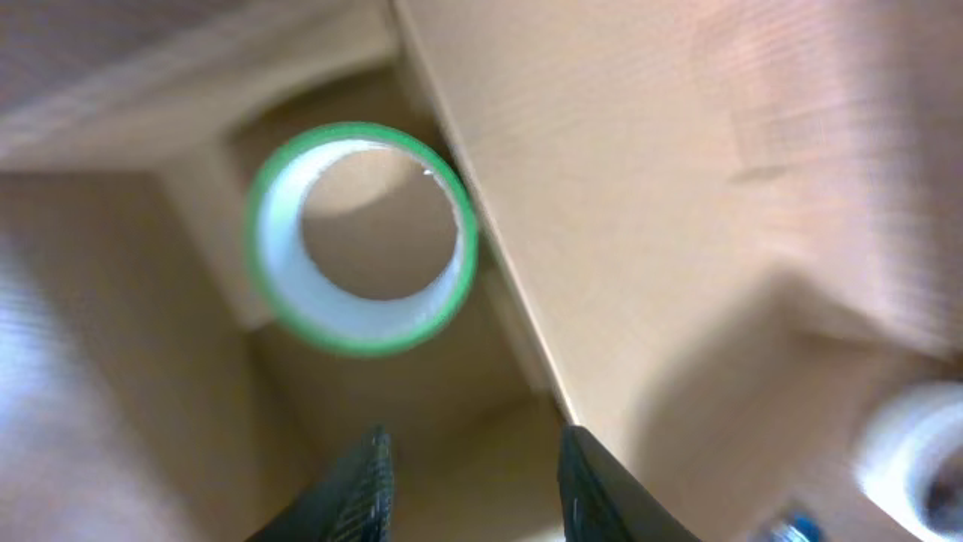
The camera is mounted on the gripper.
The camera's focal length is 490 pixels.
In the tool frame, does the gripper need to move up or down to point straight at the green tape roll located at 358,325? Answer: down
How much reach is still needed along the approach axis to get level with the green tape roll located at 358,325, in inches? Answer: 4.6
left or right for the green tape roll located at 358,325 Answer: left
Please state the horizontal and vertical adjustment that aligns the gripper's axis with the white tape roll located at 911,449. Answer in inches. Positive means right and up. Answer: [9.5, -5.2]
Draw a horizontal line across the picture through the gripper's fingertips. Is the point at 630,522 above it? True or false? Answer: false
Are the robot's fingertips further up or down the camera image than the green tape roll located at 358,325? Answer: down
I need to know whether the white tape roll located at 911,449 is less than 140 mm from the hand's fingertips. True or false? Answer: false
